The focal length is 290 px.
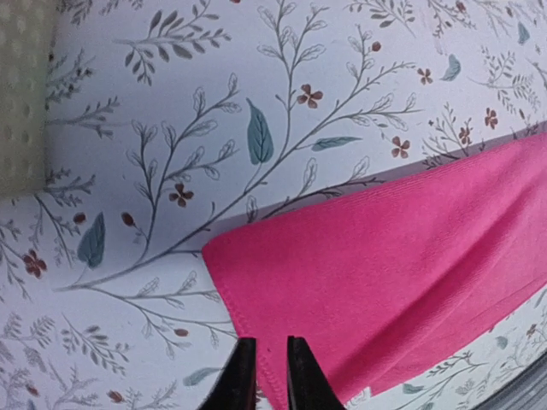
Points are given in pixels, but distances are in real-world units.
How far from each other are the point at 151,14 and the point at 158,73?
0.040 m

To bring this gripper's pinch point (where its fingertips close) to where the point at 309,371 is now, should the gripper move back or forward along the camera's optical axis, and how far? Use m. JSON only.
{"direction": "back", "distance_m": 0.024}

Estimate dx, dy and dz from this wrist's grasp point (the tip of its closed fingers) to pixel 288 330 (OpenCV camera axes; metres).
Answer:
(0.010, 0.023, 0.063)

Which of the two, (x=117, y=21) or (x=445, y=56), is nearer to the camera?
(x=117, y=21)

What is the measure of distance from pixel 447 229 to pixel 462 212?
0.017 metres

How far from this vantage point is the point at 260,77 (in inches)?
5.83

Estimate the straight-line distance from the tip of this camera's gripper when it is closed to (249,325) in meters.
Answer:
0.065

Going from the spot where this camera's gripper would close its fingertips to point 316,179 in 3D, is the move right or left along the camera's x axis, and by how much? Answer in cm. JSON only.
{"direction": "right", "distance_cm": 2.4}

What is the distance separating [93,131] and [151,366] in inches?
5.69

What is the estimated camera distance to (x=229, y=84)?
146mm

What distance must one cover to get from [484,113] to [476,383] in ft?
0.797

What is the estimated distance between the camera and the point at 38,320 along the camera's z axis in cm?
14.0

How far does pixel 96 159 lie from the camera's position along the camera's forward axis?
0.459 ft

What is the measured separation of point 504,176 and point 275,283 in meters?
0.186

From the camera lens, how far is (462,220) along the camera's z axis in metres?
0.167

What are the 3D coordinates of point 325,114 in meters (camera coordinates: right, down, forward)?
(0.030, -0.047, 0.154)

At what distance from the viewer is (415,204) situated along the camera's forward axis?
0.162 metres

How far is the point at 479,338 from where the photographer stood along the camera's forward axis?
18.5cm

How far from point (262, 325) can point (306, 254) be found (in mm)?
48

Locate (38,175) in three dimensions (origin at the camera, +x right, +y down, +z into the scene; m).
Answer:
(-0.129, -0.014, 0.127)

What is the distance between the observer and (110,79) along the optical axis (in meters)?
0.137

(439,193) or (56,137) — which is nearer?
(56,137)

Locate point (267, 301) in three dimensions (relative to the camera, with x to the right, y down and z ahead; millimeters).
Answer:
(-2, 55, 155)

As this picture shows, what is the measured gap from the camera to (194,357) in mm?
155
